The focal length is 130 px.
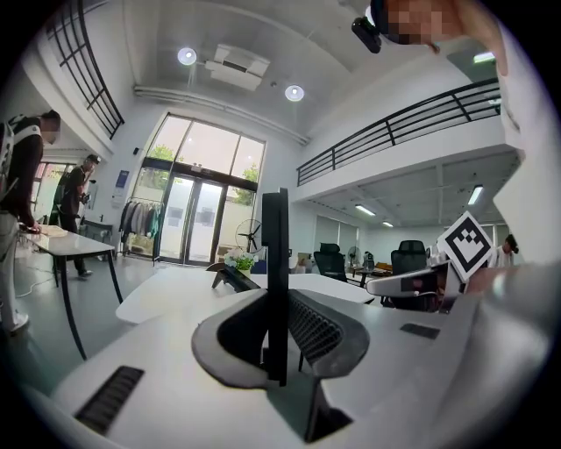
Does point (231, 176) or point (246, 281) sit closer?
point (246, 281)

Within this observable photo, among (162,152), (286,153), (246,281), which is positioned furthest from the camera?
(286,153)

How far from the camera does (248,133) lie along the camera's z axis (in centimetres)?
399.2

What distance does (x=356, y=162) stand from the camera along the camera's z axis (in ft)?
7.553

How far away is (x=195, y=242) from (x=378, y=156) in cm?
457.0

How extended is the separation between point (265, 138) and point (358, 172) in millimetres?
3302

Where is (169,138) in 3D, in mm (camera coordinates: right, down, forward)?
(-3245, -2551, 2875)

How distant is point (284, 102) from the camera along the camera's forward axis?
336.7 cm

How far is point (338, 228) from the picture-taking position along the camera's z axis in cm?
525.0

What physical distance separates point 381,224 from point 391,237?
744 millimetres

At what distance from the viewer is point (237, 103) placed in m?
3.371

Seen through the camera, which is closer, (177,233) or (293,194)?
(177,233)

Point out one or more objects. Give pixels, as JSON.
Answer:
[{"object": "handset", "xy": [274, 288]}]

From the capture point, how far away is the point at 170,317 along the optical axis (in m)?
0.274

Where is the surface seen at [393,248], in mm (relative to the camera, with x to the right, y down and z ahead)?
(4915, 1047, 4588)

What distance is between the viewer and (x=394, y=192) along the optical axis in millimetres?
2678

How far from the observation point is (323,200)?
4.266 meters

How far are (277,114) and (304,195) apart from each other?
121.17 inches
